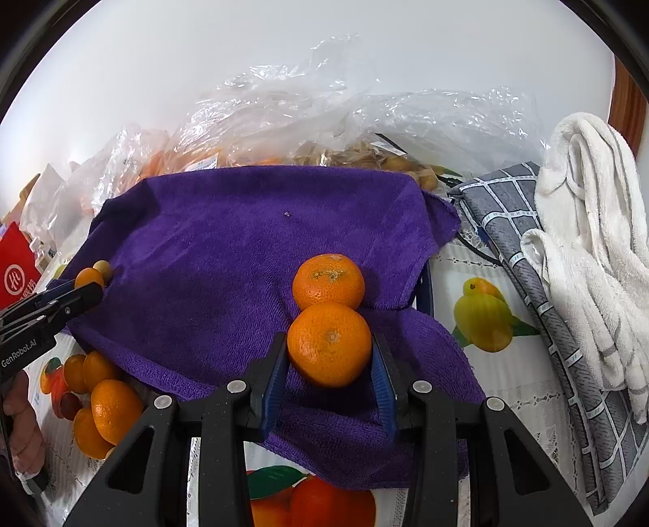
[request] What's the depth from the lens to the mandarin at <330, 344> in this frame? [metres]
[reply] 0.100 m
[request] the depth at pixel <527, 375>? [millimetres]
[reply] 117 mm
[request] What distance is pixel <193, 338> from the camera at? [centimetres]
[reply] 14.2 cm
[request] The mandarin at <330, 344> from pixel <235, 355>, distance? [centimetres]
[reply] 6.9 cm
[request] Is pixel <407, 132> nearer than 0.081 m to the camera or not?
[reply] no
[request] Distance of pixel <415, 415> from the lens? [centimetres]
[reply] 6.6 cm
